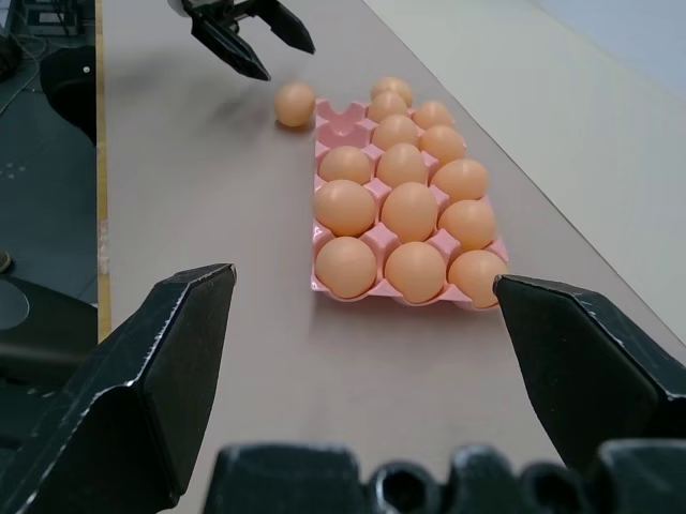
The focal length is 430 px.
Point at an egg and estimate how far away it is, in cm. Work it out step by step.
Pixel: (415, 268)
Edge pixels: (396, 249), (438, 292)
Apparent size = √((438 − 396)² + (292 − 249)²) = 60 px
Physical size ≈ 3.8 cm
Depth = focal length × physical size ÷ apparent size = 430 × 3.8 ÷ 60 = 27.2 cm
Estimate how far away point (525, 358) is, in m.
0.089
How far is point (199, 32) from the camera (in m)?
0.384
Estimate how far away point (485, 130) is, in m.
0.475
